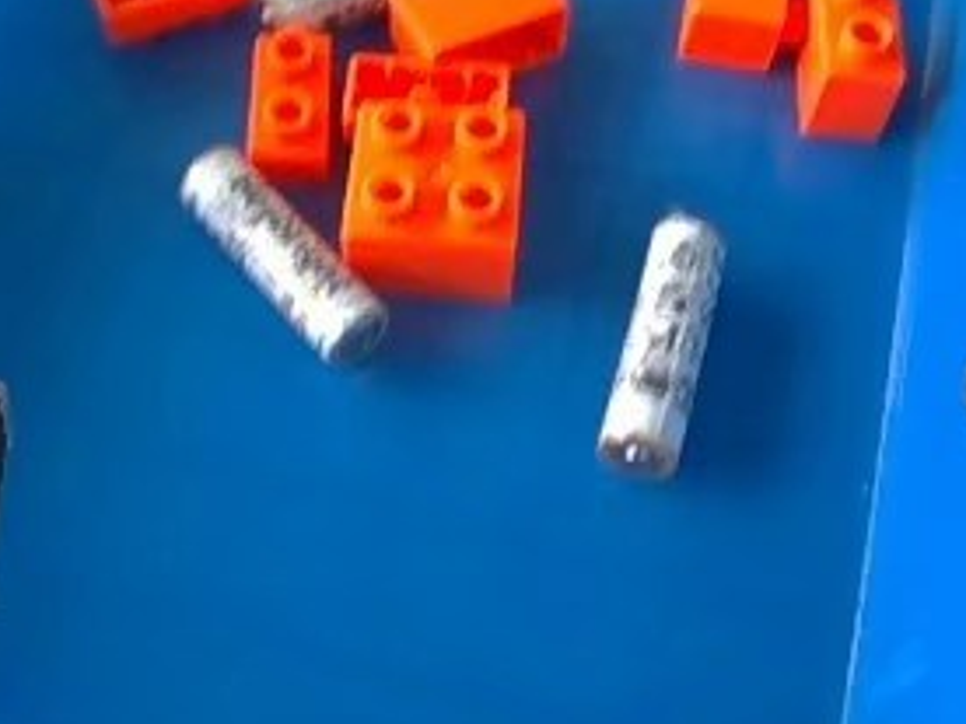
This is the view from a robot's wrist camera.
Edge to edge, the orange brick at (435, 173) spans 29 mm.
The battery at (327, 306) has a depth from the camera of 236 mm.
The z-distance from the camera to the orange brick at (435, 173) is 243 mm.
